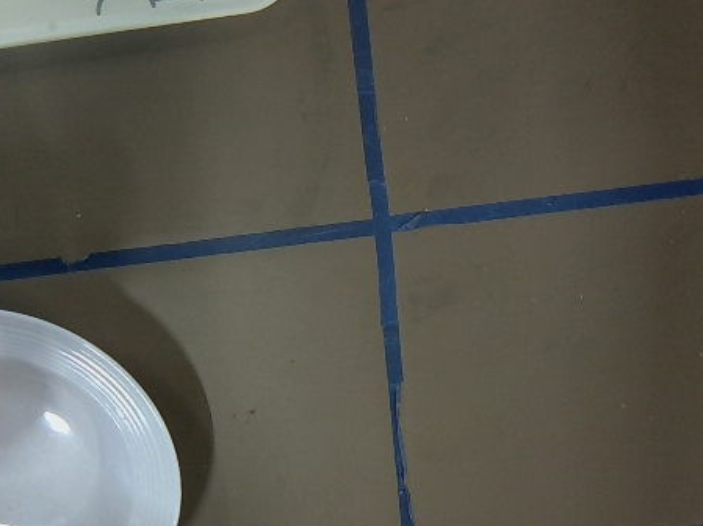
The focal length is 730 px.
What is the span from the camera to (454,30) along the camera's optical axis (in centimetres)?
40.9

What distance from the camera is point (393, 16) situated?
1.332 feet

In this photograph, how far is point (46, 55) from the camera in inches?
15.82

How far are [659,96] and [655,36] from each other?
0.108 feet

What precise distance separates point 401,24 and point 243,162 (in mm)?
116

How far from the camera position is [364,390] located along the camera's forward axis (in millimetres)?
460

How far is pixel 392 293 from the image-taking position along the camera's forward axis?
44.5 cm

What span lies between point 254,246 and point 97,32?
0.145 m

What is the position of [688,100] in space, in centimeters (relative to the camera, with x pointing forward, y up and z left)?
(42.4, 9.2, -19.2)

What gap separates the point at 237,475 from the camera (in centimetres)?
47.0

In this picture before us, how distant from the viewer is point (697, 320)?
45.8cm

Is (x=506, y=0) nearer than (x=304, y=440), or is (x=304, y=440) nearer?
(x=506, y=0)

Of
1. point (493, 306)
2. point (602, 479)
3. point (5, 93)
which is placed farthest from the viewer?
point (602, 479)

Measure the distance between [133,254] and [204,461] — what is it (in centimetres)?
14.2

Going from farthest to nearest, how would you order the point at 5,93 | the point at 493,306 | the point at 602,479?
the point at 602,479 > the point at 493,306 > the point at 5,93

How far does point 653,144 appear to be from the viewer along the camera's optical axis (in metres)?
0.430

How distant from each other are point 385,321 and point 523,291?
0.086 meters

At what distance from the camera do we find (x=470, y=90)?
418 millimetres

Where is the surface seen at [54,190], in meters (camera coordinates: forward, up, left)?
(0.420, 0.042, 0.172)

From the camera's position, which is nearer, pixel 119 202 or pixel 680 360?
pixel 119 202

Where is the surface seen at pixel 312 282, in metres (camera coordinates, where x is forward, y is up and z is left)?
(0.441, -0.012, 0.024)

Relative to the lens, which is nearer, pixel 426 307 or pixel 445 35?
pixel 445 35

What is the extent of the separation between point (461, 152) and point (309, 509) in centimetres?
25.1
